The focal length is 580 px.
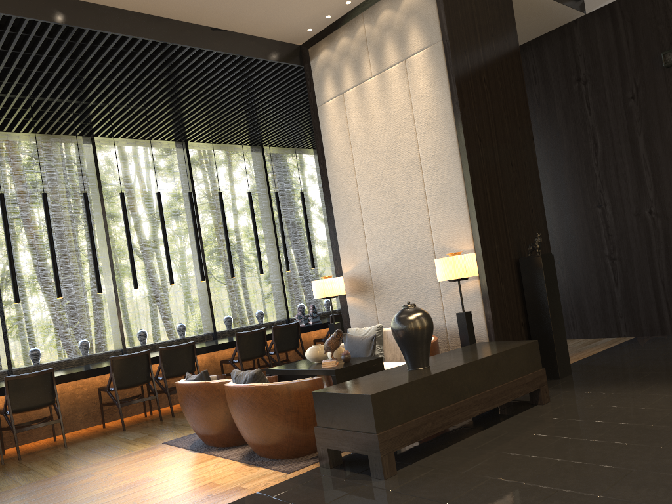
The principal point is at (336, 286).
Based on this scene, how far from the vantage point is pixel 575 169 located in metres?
7.77

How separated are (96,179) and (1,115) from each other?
5.00ft

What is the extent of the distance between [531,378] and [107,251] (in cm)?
636

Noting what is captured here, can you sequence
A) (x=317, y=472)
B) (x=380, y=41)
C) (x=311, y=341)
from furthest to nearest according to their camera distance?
(x=311, y=341) > (x=380, y=41) > (x=317, y=472)

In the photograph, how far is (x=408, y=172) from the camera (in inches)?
238

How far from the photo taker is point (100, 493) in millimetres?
4126

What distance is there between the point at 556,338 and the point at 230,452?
127 inches

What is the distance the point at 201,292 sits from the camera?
31.5 feet

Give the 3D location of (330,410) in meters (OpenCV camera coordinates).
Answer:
(-0.04, 0.81, 3.81)

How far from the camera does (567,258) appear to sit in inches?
314

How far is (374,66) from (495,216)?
2112 millimetres

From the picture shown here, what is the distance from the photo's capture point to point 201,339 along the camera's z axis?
938 centimetres

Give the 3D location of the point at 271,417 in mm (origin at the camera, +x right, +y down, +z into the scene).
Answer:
(-461, 936, 4141)

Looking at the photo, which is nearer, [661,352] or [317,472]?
[317,472]

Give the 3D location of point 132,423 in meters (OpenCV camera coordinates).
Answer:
(-2.37, 1.59, 6.75)

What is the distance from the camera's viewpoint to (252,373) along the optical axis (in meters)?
4.20

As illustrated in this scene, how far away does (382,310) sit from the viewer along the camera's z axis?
6.54 metres

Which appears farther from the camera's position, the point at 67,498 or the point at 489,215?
the point at 489,215

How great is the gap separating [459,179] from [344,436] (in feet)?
9.66

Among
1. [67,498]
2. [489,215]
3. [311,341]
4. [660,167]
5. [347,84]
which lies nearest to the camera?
[67,498]

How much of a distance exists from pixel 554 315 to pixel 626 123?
126 inches

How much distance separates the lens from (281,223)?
9110 millimetres

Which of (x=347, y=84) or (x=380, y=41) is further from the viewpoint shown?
(x=347, y=84)
